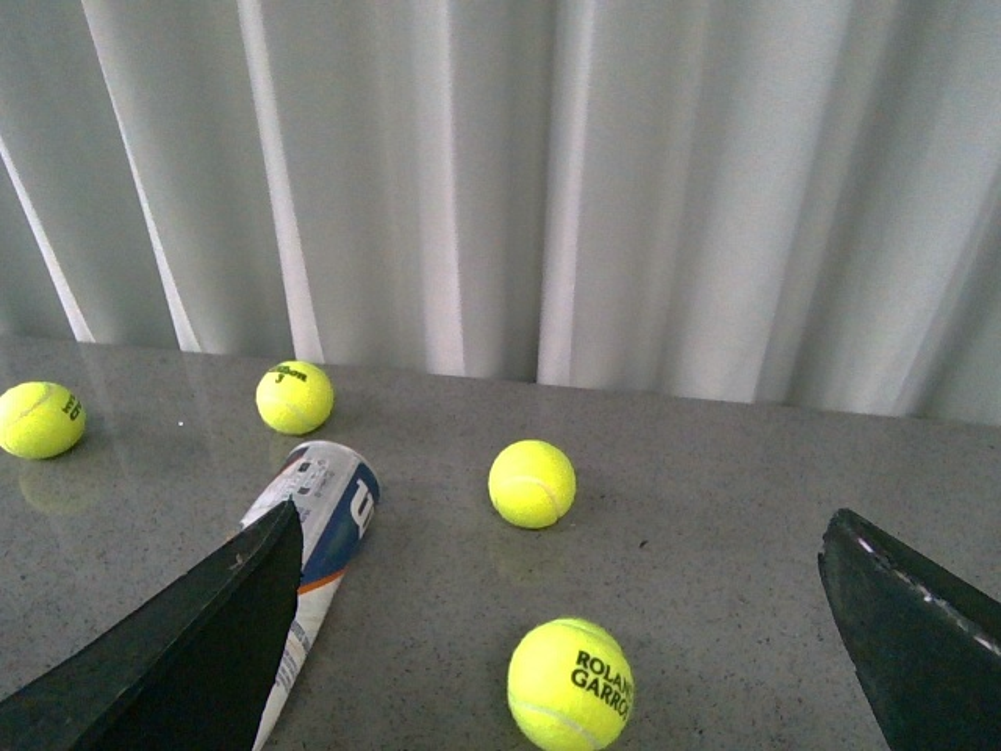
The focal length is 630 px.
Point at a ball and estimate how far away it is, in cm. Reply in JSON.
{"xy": [571, 687], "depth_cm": 30.2}
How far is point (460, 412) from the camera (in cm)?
62.6
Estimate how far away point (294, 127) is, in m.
0.564
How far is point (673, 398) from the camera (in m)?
0.660
